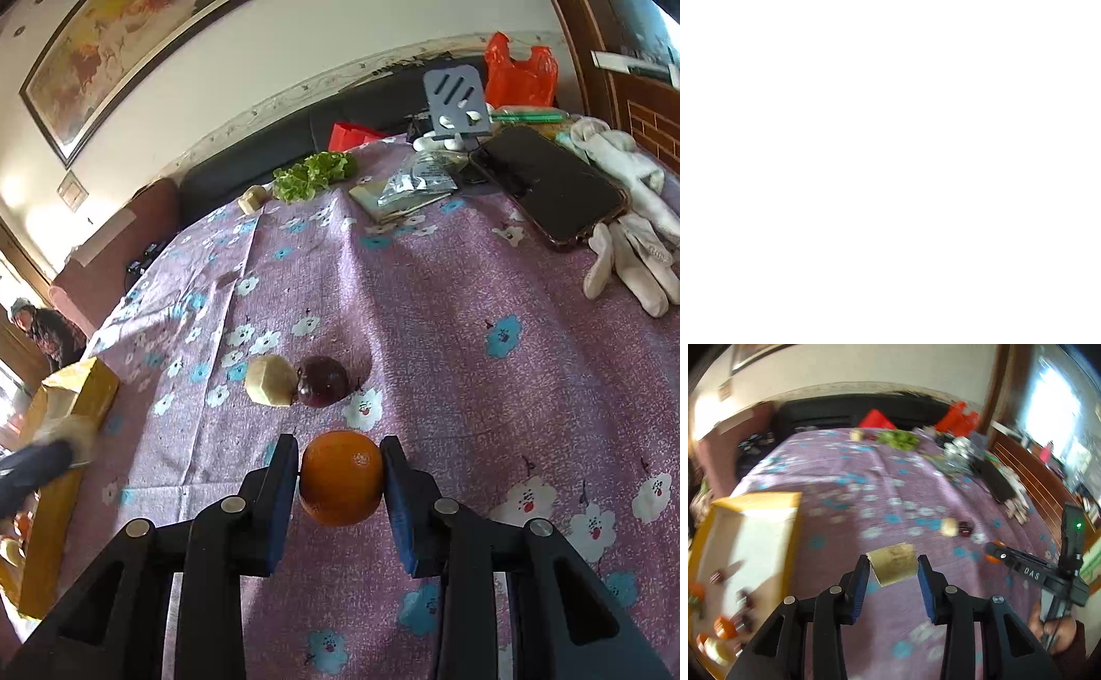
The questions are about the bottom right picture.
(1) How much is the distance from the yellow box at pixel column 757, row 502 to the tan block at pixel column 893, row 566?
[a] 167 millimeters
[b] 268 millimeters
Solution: [b]
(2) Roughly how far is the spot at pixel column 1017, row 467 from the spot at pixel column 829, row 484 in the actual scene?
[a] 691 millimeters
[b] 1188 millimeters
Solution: [b]
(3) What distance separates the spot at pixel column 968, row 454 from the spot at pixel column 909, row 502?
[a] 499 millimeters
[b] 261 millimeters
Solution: [b]
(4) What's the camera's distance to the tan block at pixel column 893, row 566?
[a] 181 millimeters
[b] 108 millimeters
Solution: [b]
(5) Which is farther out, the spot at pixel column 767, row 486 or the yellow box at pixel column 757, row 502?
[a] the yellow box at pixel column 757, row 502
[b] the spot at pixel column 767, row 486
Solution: [b]
